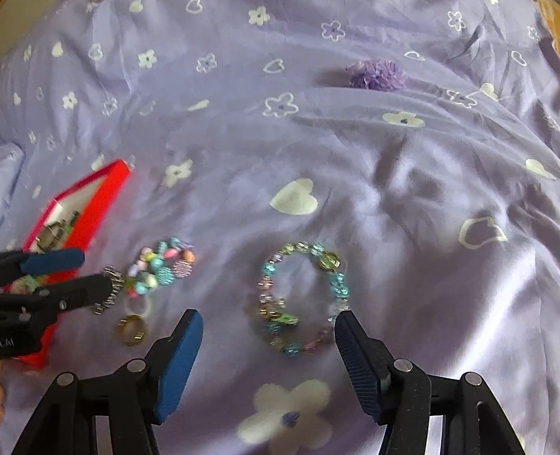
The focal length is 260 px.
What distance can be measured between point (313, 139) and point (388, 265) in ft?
0.464

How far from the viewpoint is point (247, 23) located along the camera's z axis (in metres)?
0.384

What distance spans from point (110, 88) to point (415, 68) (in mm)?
598

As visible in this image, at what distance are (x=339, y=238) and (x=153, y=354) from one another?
0.123 meters

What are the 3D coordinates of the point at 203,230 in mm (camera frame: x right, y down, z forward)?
(-59, 2, 198)

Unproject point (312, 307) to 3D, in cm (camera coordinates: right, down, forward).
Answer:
(1.8, 4.2, 13.5)

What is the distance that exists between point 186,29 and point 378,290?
0.566m

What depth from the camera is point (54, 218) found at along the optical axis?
0.336 meters

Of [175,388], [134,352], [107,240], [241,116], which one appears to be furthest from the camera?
[241,116]

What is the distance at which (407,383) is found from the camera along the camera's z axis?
2.45 inches

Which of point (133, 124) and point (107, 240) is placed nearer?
point (107, 240)

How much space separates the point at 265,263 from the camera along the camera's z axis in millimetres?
163

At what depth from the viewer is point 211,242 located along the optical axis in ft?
0.618

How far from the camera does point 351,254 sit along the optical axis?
0.493 feet

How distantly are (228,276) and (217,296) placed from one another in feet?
0.053

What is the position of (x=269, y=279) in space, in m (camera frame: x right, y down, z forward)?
(-0.006, 0.031, 0.154)

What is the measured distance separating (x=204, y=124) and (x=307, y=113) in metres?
0.134

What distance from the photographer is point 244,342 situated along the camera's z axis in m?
0.129

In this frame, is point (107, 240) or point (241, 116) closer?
point (107, 240)

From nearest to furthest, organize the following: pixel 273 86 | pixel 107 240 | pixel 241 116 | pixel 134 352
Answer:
pixel 134 352, pixel 107 240, pixel 241 116, pixel 273 86

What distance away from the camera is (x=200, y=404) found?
10.5cm

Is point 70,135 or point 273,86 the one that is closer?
point 273,86

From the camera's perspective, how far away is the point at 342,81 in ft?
1.025
